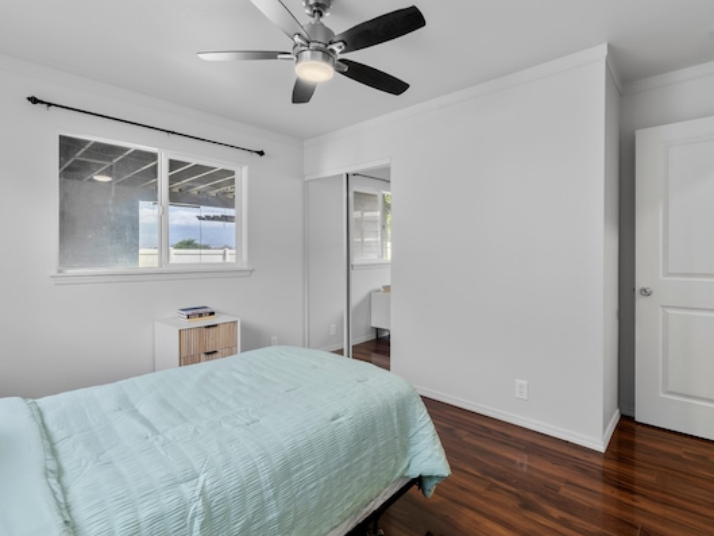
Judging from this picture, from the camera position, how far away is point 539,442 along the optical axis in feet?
8.35

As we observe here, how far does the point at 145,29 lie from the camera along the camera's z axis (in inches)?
83.6

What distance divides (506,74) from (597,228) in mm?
1249

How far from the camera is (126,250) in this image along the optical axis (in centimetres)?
300

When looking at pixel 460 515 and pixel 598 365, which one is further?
pixel 598 365

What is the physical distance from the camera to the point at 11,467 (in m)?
0.96

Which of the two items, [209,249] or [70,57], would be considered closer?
[70,57]

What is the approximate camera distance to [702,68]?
106 inches

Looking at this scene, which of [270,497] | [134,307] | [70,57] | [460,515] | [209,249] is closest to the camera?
[270,497]

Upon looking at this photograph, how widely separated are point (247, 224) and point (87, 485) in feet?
10.0

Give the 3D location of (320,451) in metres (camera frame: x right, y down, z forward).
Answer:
(-0.13, 0.62, 1.26)

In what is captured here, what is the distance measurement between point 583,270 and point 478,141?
3.91ft

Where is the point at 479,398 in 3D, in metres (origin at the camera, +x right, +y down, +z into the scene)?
(0.94, 1.01, 2.97)

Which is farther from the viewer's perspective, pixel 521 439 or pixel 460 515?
pixel 521 439

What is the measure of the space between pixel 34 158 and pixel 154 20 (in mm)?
1325

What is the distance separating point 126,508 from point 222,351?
2339 millimetres

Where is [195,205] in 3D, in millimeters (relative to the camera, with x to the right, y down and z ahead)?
(-1511, -576, 3461)

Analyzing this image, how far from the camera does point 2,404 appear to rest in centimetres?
136

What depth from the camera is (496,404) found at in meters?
2.89

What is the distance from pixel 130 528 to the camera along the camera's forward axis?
32.8 inches

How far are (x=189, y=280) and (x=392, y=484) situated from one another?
2.53 m

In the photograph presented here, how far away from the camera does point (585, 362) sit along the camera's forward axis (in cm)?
251

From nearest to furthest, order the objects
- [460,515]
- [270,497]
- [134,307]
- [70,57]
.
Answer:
[270,497], [460,515], [70,57], [134,307]
